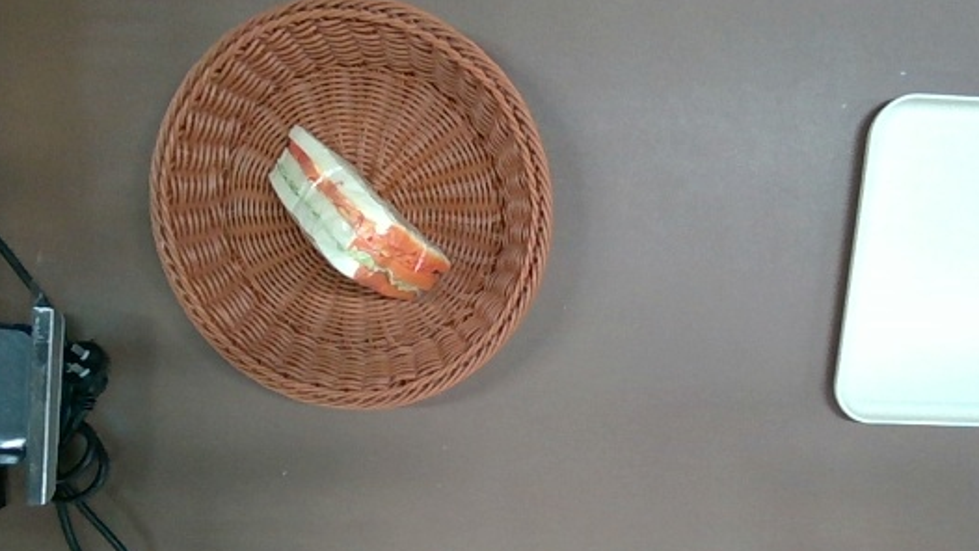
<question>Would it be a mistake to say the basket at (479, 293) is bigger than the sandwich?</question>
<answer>No</answer>
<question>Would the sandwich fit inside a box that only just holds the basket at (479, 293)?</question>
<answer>Yes</answer>
